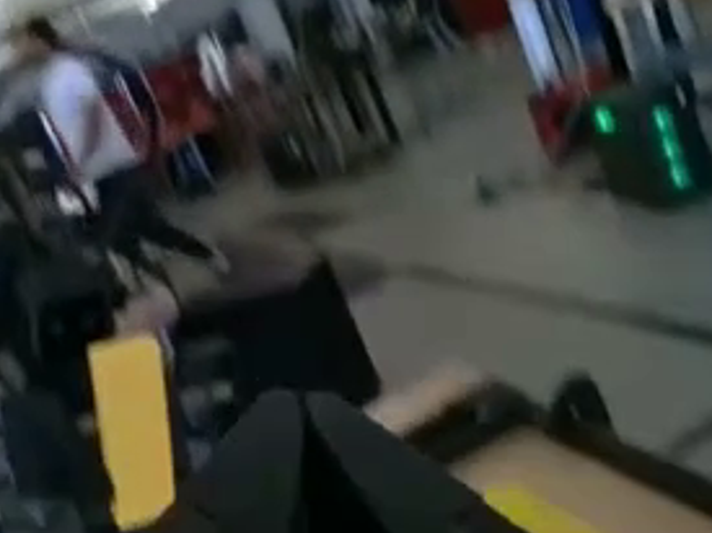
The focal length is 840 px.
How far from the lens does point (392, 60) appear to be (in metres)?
5.711

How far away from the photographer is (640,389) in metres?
2.407

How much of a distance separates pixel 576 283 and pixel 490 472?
100.20 inches

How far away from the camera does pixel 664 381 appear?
241.0cm

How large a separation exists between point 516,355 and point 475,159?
2568 millimetres

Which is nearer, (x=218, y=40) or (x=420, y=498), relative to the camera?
(x=420, y=498)

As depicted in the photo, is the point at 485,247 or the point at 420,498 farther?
the point at 485,247

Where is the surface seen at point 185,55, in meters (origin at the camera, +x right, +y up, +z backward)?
(-1.104, 1.356, -5.308)

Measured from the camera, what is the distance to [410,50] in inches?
226.06

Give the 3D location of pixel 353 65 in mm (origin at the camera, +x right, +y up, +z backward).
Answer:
(-39, 1318, -5620)

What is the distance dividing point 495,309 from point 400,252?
109.6 cm

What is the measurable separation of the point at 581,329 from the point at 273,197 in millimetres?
3220

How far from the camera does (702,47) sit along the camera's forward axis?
396.9cm

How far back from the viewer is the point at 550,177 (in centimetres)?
452.2

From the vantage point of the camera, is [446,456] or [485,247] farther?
[485,247]

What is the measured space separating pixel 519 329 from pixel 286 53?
310.2 centimetres

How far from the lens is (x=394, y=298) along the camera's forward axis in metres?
3.767

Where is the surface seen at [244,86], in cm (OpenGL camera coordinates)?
(-73.8, 117.3, -545.0)

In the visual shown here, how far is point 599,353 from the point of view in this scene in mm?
2688

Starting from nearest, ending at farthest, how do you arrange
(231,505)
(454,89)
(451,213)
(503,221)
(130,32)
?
(231,505) → (503,221) → (451,213) → (130,32) → (454,89)

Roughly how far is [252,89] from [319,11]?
0.655m

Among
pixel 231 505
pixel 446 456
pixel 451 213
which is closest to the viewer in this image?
pixel 231 505

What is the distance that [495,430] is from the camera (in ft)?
2.693
